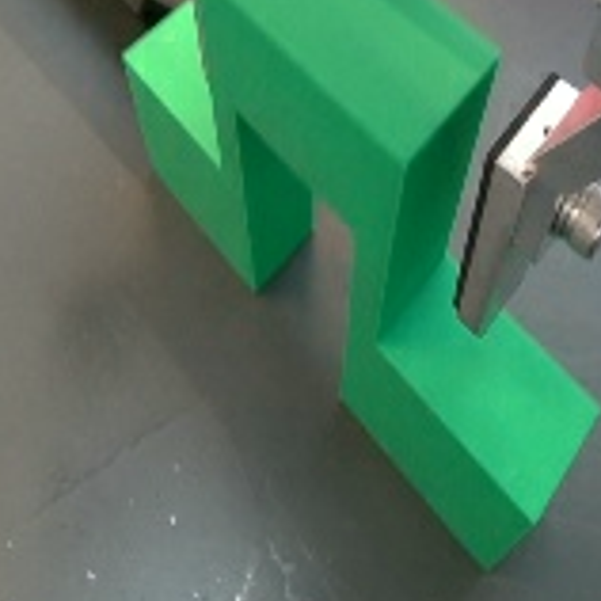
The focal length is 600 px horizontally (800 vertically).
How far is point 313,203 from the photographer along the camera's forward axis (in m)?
0.226

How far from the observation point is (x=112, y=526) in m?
0.183

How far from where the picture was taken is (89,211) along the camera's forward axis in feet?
0.742

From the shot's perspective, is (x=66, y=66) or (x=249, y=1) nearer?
(x=249, y=1)

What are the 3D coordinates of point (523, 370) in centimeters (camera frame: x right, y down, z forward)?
(5.7, 1.4, 15.1)

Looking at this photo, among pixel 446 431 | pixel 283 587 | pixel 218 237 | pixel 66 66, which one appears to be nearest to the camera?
pixel 446 431

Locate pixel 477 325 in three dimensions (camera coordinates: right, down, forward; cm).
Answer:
(4.0, 0.4, 13.4)

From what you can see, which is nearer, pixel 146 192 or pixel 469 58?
pixel 469 58

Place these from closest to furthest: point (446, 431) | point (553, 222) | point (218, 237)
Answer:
1. point (553, 222)
2. point (446, 431)
3. point (218, 237)

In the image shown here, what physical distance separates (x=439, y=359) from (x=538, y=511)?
0.036m

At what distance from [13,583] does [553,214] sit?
0.166 m

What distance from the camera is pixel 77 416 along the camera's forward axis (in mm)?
196

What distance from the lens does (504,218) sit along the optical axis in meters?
0.108

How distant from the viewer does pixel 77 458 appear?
0.626 ft

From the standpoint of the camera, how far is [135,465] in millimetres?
190

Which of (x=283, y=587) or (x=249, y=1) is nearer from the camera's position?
(x=249, y=1)

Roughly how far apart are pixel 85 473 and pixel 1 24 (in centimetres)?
16.6

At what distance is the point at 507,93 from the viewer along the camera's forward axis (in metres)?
0.245

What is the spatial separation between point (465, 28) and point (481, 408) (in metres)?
0.069

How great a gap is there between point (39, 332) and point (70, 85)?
0.088 metres

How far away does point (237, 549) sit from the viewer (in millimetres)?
180

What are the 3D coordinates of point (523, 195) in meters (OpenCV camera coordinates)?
(0.039, -0.014, 0.102)

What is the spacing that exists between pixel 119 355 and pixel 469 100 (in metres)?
0.137
